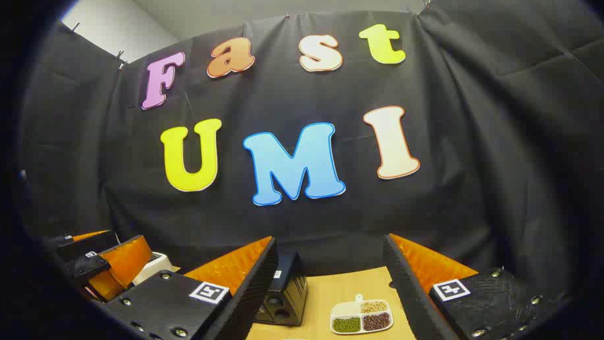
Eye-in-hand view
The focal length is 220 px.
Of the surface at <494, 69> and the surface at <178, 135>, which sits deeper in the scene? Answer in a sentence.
The surface at <178, 135> is the more distant one.

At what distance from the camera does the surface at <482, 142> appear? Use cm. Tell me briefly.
Maybe 57.6 cm.

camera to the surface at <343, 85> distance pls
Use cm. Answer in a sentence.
I'd estimate 74.7 cm.

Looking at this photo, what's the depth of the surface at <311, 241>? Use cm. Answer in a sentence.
I'd estimate 72.7 cm.

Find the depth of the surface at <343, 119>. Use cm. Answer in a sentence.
The surface at <343, 119> sits about 74.2 cm away.

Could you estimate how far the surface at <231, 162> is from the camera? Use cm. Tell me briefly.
Estimated at 77.4 cm.

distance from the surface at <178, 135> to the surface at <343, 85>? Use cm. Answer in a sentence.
That's roughly 72.9 cm.

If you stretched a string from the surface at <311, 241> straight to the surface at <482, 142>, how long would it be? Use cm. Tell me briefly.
roughly 77.9 cm

